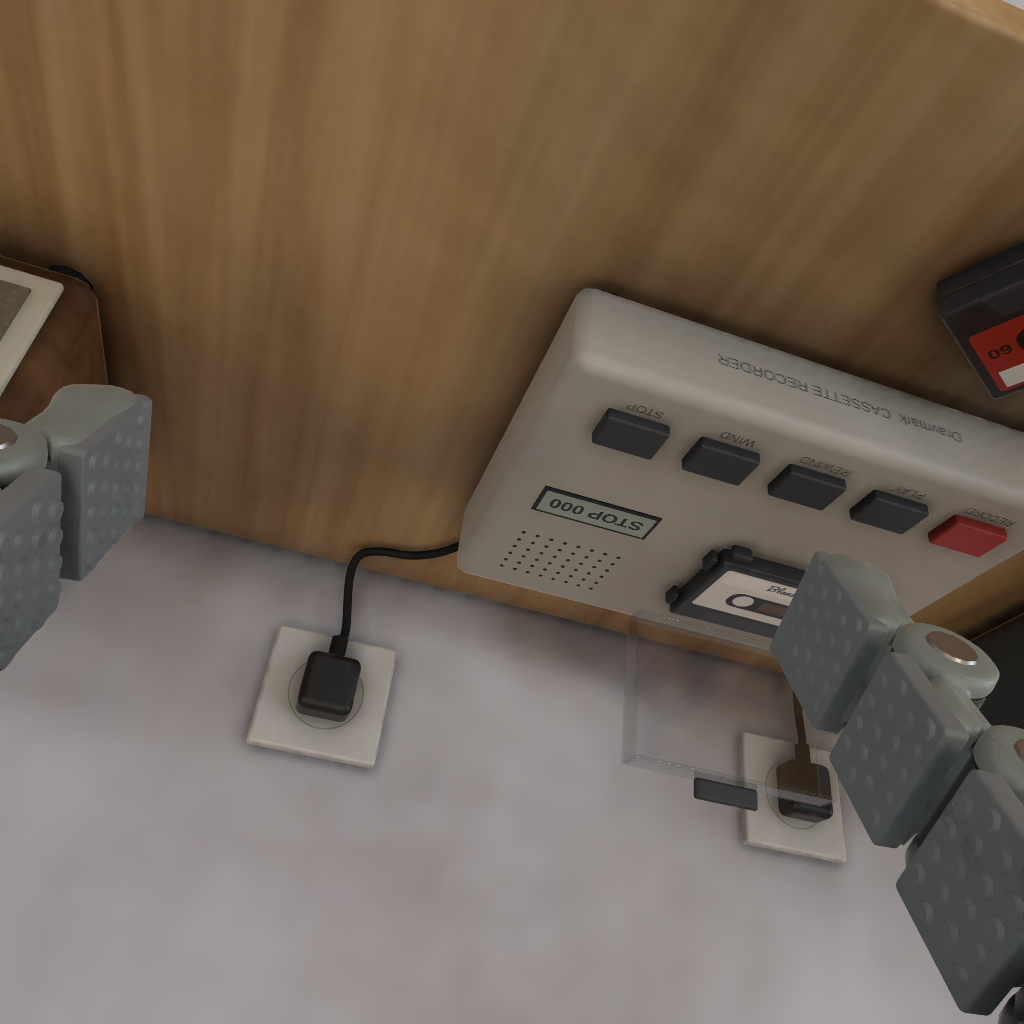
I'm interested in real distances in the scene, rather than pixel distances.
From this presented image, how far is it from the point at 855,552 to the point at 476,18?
0.309m

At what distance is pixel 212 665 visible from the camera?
56.4 cm

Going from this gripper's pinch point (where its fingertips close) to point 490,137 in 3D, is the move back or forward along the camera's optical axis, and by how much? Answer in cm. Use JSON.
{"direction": "forward", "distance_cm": 17.9}

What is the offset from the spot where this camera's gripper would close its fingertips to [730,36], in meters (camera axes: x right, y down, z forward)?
(0.079, -0.166, 0.139)

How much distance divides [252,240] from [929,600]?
40.2cm

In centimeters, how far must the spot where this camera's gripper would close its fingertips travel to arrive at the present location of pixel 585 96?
22.7

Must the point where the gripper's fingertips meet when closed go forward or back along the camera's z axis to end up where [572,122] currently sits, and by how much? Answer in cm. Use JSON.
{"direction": "forward", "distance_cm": 17.1}

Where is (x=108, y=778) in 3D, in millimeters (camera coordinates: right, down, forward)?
(-244, 161, 510)

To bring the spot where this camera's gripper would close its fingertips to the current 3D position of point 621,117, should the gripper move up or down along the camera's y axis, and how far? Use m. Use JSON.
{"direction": "up", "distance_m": 0.151}

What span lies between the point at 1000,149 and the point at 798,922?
0.515m

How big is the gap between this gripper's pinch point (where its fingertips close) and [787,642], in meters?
0.059

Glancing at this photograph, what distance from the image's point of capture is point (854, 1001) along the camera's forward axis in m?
0.583

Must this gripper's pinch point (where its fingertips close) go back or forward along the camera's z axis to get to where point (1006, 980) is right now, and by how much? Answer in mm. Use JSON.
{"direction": "back", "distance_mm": 55}

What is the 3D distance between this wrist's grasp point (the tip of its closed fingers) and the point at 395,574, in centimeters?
49.0

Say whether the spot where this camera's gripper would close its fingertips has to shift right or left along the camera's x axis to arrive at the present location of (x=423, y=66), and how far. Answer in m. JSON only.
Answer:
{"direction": "left", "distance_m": 0.028}

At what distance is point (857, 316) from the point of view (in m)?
0.382

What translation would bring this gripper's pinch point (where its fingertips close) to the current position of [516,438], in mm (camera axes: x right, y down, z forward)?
(7, -40, 270)

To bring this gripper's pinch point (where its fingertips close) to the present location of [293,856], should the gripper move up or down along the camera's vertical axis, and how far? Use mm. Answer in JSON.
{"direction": "down", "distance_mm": 209}

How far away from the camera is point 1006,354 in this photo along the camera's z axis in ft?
1.190

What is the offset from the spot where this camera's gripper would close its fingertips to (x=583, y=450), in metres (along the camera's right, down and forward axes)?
(0.038, -0.032, 0.245)
